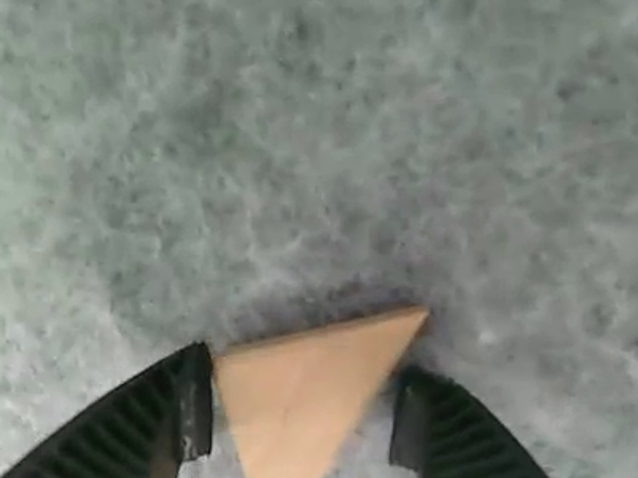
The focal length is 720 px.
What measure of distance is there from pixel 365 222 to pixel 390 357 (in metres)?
0.021

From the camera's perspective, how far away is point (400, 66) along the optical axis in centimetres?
9.8

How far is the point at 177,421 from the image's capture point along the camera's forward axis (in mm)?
108

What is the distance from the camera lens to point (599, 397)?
0.114 m

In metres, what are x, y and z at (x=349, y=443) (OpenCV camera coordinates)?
(0.005, 0.034, 0.120)

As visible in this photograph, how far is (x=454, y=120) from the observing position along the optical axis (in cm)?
10.0

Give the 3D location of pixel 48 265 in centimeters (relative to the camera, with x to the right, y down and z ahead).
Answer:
(-4.3, 0.4, 11.1)

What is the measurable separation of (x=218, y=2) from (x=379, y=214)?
1.45 inches

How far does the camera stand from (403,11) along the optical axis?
0.096 m

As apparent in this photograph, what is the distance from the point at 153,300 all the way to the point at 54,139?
0.029 metres

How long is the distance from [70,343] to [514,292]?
70 millimetres

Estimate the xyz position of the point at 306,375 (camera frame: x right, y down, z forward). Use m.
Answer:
(-0.002, 0.021, 0.112)

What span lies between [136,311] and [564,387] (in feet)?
0.219

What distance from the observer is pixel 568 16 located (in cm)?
9.5

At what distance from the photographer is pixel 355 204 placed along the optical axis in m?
0.105

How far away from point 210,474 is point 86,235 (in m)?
0.047

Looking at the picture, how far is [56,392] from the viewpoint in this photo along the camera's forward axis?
0.119 metres

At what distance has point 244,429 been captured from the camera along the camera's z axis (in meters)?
0.116
